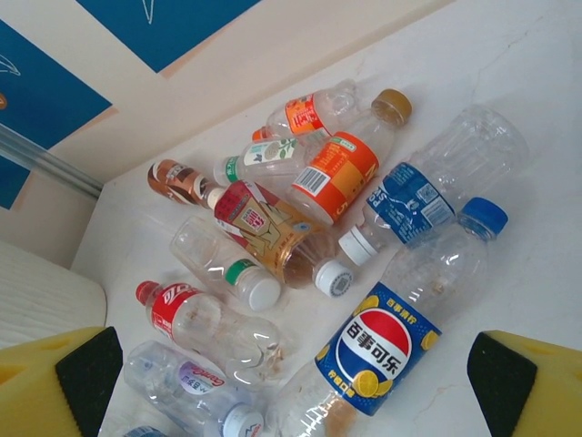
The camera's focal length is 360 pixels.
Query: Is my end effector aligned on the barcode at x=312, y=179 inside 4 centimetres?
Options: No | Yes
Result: No
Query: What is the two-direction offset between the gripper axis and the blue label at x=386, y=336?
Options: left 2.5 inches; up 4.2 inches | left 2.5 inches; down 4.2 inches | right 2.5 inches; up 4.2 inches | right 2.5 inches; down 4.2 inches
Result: right 2.5 inches; down 4.2 inches
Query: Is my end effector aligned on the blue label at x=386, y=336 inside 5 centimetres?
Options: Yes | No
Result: No
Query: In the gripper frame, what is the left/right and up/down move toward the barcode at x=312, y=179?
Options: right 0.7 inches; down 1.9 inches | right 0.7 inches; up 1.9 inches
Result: right 0.7 inches; down 1.9 inches
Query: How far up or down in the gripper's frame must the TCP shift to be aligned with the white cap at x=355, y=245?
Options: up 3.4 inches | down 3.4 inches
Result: down 3.4 inches
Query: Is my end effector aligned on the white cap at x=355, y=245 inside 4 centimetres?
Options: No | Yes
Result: No
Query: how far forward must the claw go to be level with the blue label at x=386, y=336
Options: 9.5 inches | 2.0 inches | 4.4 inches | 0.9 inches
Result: 4.4 inches
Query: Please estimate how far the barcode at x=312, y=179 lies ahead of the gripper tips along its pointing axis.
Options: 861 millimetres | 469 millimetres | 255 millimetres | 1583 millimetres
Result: 255 millimetres
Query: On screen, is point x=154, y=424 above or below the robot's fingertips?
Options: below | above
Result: below
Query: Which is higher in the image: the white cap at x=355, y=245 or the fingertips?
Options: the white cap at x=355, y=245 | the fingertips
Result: the white cap at x=355, y=245
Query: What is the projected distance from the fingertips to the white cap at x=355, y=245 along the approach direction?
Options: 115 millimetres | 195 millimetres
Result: 195 millimetres
